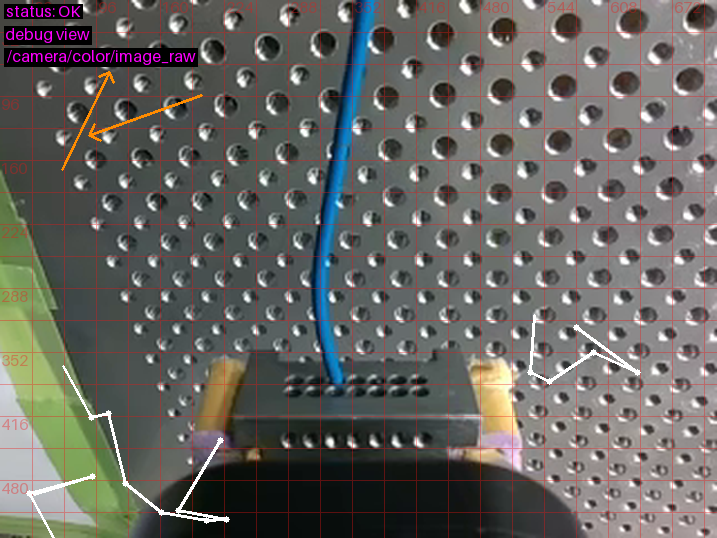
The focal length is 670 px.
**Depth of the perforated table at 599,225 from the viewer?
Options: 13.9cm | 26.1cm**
26.1cm

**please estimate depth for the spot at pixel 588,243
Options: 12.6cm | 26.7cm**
26.7cm

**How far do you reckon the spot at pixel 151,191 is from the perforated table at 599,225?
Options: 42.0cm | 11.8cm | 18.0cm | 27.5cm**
18.0cm

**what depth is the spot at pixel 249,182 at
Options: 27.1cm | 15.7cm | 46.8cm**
27.1cm

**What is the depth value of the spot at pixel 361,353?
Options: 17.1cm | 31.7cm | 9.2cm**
31.7cm

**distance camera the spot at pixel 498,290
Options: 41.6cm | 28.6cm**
28.6cm

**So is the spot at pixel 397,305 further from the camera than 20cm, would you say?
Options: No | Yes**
Yes

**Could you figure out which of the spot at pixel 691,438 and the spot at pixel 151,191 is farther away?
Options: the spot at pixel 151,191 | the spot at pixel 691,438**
the spot at pixel 691,438

